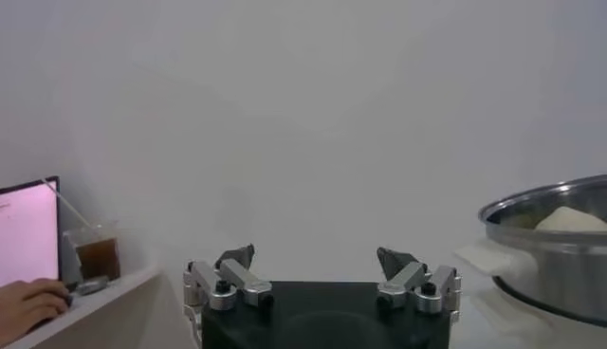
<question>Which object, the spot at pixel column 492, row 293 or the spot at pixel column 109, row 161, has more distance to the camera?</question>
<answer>The spot at pixel column 109, row 161</answer>
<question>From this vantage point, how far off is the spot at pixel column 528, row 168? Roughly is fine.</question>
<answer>63cm</answer>
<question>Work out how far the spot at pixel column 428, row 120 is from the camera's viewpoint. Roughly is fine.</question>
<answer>64cm</answer>
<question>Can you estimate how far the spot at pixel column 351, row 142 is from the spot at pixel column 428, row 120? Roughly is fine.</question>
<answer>16cm</answer>
